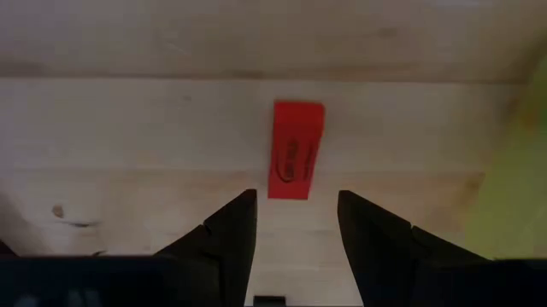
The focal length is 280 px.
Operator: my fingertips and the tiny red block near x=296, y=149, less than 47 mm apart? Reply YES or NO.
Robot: YES
